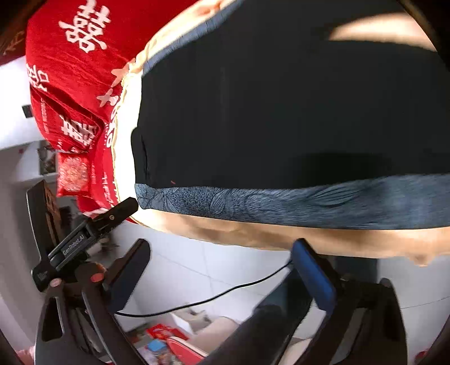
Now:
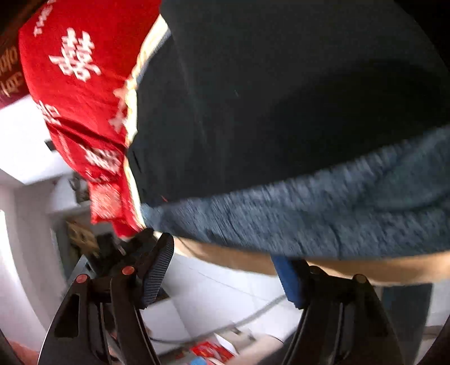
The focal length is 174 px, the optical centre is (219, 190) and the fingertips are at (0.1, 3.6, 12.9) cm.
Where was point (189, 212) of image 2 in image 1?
[204, 194]
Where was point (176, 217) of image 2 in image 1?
[188, 197]
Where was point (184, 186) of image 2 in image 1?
[197, 173]
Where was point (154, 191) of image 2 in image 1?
[160, 174]
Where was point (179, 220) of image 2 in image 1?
[191, 200]
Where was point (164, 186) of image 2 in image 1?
[173, 172]
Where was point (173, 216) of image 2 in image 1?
[184, 196]
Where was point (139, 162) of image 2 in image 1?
[146, 146]
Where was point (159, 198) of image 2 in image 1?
[166, 182]
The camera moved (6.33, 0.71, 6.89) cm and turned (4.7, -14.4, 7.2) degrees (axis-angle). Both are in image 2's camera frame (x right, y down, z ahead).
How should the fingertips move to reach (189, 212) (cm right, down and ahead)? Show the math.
Same point in image 1: (204, 194)
Lens distortion: small
Corrected for the turn = (204, 194) rotated by (-4.7, 14.4, -7.2) degrees = (250, 208)
Shift in x = 250 − 189 = 61 px
Pixels from centre = 250 − 219 = 31 px
Depth = (focal length × move right − pixels from centre × move ahead) ÷ shift = (174 × 6.33 − 31 × 6.89) ÷ 61 = (1101.42 − 213.59) ÷ 61 = 887.83 ÷ 61 = 14.6 cm
Right of the camera = (x − centre x) × depth ÷ focal length = (189 − 219) × 14.6 ÷ 174 = -2.5 cm
Down from the camera = (y − centre y) × depth ÷ focal length = (212 − 190) × 14.6 ÷ 174 = 1.8 cm
From the fingertips = (right, down, depth) − fingertips = (-2.5, 1.8, 14.6) − (0.1, 3.6, 12.9) = (-2.6, -1.8, 1.7) cm
Would the fingertips close on that exact spot? no
